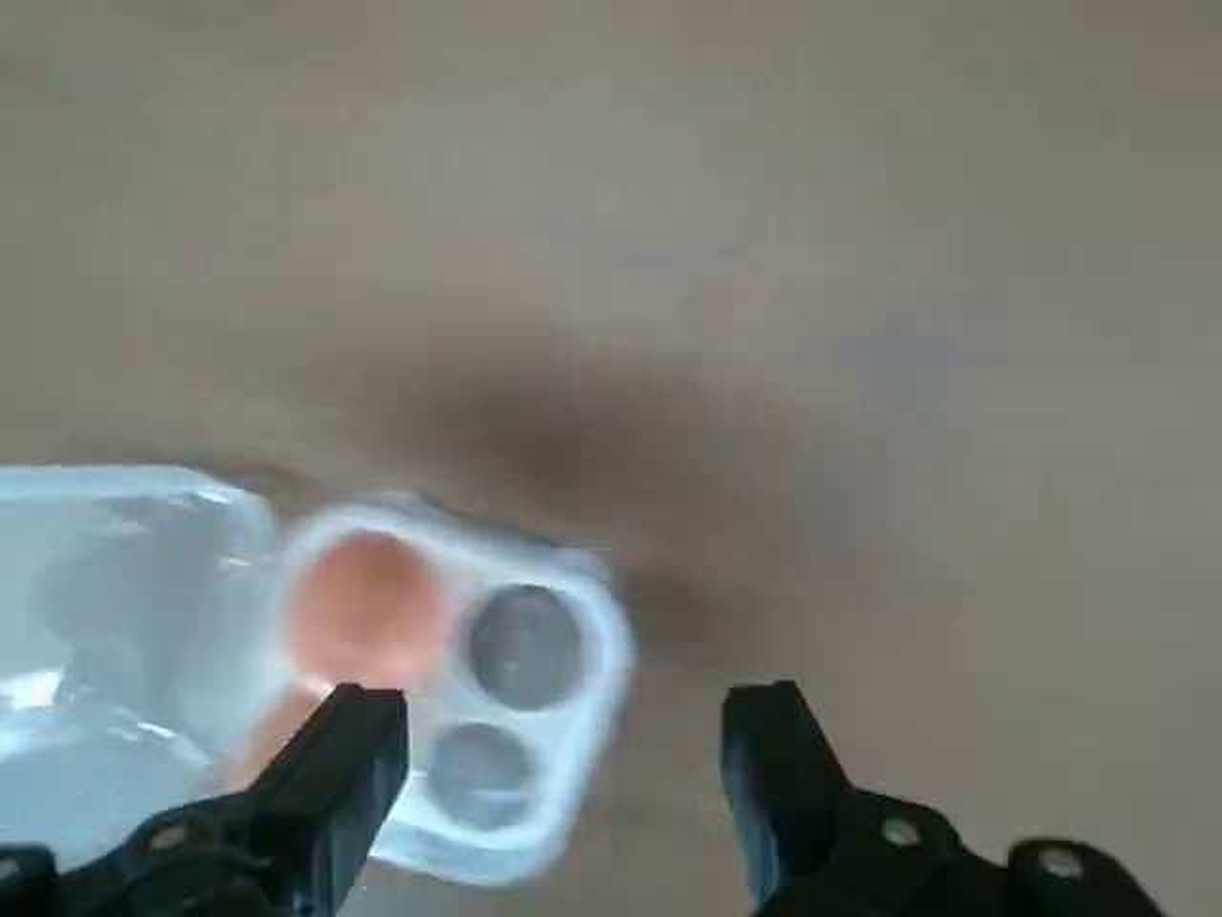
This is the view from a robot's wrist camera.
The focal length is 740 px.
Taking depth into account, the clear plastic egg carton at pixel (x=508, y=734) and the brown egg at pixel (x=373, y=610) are 2.6 in apart.
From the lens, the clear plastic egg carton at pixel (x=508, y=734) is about 9.0 in away.
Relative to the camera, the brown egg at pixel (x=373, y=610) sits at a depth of 7.5 in.
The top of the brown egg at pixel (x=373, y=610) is 2.4 in above the table.
